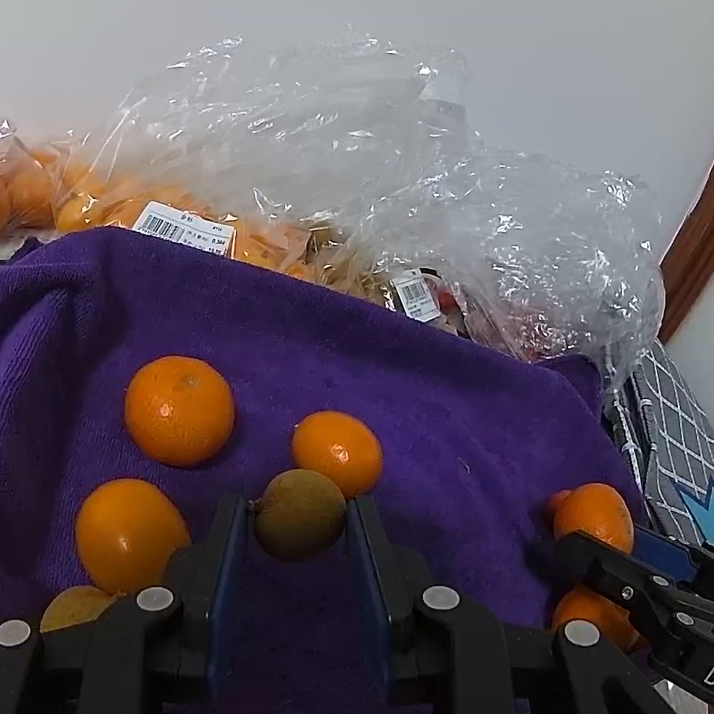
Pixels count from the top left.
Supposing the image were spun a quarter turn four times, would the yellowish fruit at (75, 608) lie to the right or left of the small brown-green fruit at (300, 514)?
left
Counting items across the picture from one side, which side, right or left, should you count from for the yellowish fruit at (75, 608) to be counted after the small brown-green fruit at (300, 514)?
right
